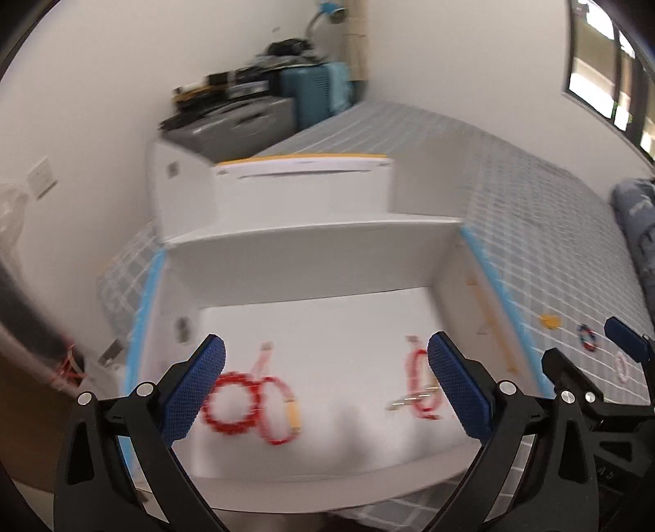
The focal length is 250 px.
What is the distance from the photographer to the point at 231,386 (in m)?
0.246

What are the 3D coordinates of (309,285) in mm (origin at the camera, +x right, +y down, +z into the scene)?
(-19, 19, 304)

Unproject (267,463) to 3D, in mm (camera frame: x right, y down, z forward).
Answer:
(-59, 197, 194)

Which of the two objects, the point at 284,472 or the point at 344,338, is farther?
the point at 344,338

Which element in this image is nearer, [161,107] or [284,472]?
[284,472]

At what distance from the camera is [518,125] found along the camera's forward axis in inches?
29.38

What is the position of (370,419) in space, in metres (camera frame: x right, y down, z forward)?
(0.047, 0.158, 0.229)

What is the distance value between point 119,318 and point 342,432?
0.378 m

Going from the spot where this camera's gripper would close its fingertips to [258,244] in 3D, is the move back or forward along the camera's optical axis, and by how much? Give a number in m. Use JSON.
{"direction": "forward", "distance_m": 0.116}

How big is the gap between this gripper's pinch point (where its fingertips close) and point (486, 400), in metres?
0.088

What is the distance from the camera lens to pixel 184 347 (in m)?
0.245

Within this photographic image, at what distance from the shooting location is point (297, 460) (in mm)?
198

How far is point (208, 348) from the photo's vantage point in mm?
94

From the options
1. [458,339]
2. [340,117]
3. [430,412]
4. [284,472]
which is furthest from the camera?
[340,117]

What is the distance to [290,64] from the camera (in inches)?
29.00

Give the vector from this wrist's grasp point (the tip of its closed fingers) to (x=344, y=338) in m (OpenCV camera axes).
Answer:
(0.023, 0.048, 0.162)

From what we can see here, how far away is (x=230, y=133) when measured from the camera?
629 millimetres

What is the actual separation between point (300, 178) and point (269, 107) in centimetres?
48.4

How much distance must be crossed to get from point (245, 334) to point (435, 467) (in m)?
0.272

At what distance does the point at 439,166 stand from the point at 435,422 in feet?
1.046

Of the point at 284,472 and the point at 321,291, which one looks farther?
the point at 321,291

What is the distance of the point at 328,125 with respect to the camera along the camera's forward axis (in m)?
0.833

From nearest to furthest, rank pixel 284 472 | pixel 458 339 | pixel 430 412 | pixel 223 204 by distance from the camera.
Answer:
pixel 284 472 < pixel 430 412 < pixel 458 339 < pixel 223 204

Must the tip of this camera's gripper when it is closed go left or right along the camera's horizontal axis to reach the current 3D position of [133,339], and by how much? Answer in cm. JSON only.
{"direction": "left", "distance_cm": 15.6}

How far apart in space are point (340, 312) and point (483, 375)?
24.8cm

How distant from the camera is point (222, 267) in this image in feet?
0.858

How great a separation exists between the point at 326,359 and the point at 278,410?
0.261 feet
